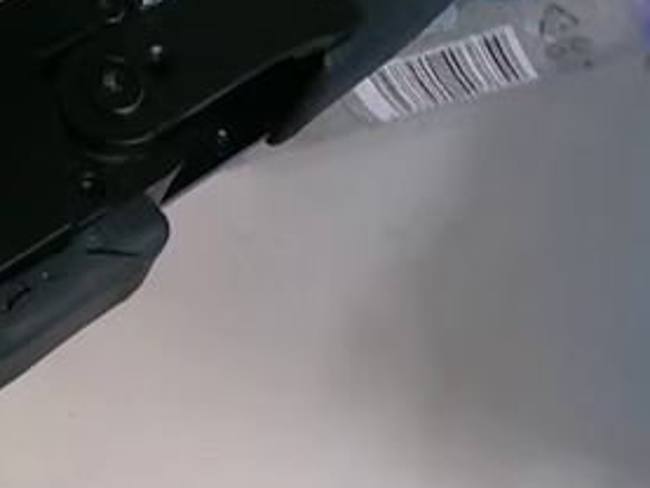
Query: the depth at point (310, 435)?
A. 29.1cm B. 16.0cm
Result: A
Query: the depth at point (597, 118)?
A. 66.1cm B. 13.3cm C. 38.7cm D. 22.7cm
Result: D
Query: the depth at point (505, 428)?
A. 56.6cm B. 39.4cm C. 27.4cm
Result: C
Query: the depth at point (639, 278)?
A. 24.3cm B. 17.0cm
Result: A
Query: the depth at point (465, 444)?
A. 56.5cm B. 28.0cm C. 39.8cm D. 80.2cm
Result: B
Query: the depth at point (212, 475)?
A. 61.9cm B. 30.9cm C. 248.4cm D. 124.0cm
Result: B
